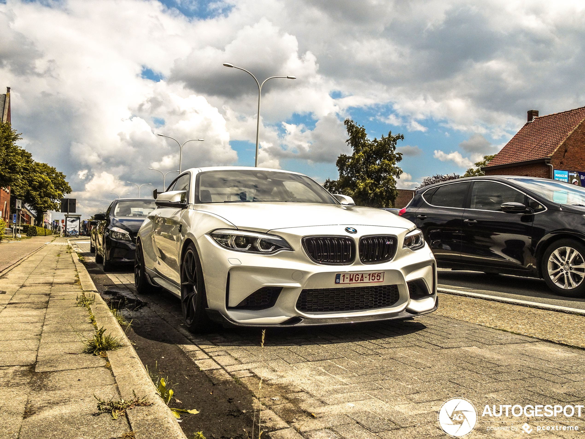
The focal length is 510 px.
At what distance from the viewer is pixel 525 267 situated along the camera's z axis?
6.84m

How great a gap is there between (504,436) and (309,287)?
174cm

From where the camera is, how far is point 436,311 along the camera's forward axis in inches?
214

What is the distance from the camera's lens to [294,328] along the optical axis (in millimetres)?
4613

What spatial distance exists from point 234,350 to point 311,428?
60.8 inches

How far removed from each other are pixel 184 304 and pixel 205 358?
1079 mm

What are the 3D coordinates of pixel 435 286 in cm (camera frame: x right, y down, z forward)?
(127, 59, 455)

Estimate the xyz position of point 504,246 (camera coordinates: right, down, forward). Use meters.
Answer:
(2.91, 0.36, 7.04)

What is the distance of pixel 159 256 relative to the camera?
5.83 meters

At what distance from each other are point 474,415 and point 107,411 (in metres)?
1.80

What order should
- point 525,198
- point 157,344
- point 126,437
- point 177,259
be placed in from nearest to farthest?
1. point 126,437
2. point 157,344
3. point 177,259
4. point 525,198

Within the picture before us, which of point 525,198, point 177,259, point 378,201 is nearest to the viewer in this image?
point 177,259

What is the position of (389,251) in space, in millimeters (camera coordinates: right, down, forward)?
(787, 263, 4160)

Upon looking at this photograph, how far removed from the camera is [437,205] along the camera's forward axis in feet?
27.0

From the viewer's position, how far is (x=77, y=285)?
23.7 ft

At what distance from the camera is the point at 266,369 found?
3.38 metres

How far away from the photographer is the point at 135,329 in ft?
15.4

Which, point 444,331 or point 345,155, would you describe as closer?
point 444,331

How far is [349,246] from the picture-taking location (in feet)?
13.0

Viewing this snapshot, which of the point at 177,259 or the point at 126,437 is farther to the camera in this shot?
the point at 177,259

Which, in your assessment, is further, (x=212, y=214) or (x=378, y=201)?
(x=378, y=201)

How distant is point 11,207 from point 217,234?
261 feet

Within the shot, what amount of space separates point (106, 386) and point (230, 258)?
135 centimetres
